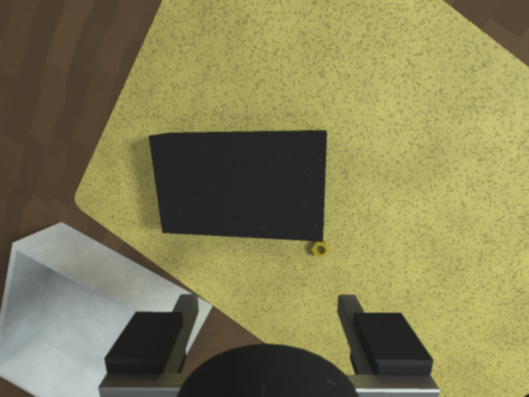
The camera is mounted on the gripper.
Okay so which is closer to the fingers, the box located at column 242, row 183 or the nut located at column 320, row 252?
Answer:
The box.
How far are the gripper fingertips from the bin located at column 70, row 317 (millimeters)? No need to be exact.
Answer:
315 mm.
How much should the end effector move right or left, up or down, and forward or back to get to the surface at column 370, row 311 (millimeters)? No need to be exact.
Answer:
Right by 95 mm, down by 85 mm, forward by 106 mm.
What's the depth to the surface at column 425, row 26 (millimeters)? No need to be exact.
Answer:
193 mm.
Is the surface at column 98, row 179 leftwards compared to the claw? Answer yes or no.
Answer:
Yes.
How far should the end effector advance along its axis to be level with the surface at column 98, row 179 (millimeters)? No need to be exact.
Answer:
149 mm.
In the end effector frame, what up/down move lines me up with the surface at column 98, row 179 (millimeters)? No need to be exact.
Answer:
Up by 28 mm.
